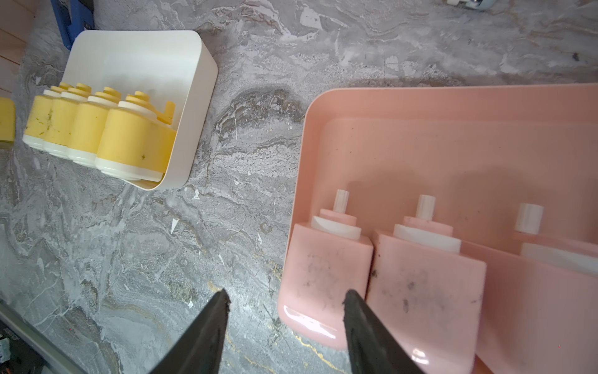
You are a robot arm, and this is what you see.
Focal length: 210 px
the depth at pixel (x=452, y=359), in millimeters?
106

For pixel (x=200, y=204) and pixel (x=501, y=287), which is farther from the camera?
pixel (x=200, y=204)

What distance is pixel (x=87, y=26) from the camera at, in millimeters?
381

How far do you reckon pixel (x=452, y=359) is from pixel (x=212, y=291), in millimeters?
222

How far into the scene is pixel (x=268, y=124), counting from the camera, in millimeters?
248

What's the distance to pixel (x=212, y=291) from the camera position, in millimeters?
244

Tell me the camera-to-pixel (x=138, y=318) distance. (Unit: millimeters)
275

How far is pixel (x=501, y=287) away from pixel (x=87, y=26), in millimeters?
638

